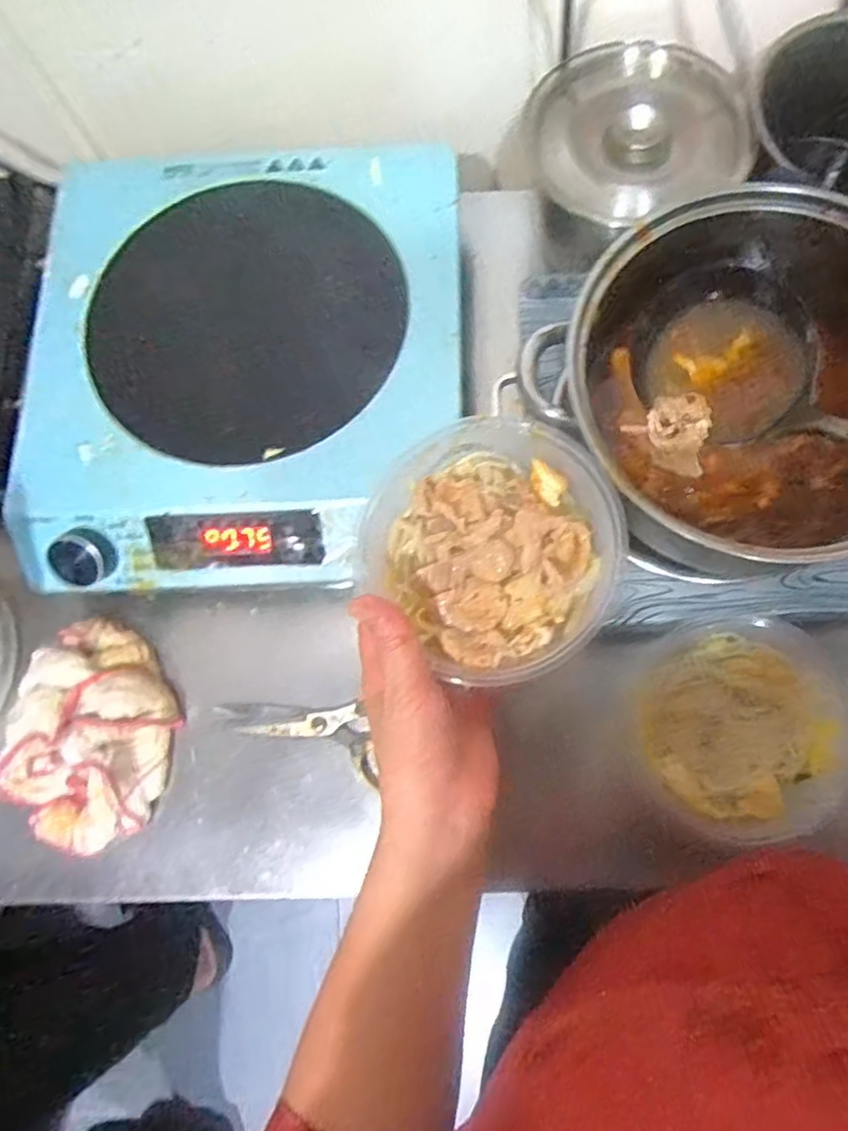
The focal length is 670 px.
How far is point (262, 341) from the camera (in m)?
0.503
